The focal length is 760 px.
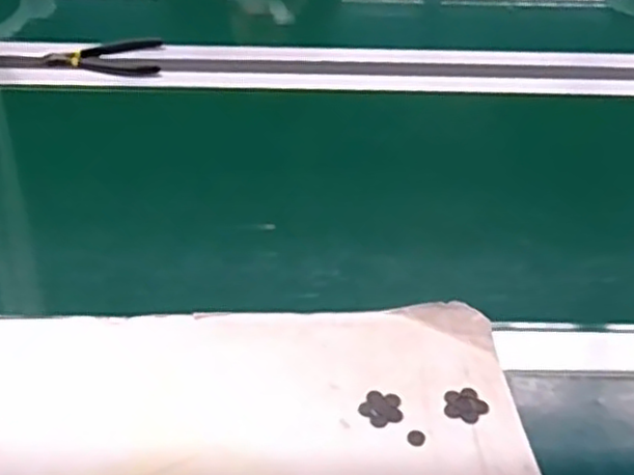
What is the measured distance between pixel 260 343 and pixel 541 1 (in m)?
1.091

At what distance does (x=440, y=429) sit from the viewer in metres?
0.454

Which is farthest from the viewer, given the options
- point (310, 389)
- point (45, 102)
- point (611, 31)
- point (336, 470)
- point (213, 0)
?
point (213, 0)

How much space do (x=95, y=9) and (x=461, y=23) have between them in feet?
2.594

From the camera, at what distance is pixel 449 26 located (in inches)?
56.90

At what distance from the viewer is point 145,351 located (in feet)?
1.615

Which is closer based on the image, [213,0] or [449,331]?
[449,331]

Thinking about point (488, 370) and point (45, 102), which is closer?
point (488, 370)

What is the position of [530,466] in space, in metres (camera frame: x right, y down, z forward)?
(0.122, 0.130, 0.434)

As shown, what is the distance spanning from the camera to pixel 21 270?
3.640 ft

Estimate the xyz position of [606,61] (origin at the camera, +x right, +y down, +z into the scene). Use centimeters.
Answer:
(36.5, -22.2, 96.4)

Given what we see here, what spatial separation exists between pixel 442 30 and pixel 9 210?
2.825 feet

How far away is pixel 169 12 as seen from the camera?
5.864 ft

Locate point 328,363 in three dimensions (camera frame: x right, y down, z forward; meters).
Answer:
(0.007, 0.082, 0.494)

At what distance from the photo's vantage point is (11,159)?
97.2 cm

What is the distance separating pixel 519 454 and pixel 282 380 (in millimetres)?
148

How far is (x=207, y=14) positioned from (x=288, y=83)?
105.8 centimetres

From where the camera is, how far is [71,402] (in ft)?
1.497

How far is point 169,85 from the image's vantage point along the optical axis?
0.874 meters

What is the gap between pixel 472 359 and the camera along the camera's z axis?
1.629 feet

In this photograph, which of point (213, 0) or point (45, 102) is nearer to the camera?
point (45, 102)

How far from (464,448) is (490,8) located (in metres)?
1.138

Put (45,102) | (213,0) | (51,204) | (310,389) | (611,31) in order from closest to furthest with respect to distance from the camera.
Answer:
(310,389) < (45,102) < (51,204) < (611,31) < (213,0)
